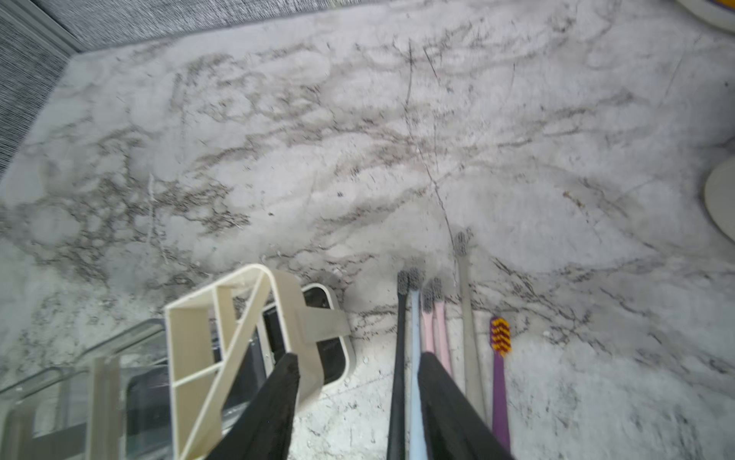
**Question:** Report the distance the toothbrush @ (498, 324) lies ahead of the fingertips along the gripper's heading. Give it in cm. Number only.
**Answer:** 8.4

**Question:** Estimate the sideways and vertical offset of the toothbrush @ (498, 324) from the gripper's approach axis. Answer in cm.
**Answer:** right by 10.8, down by 6.6

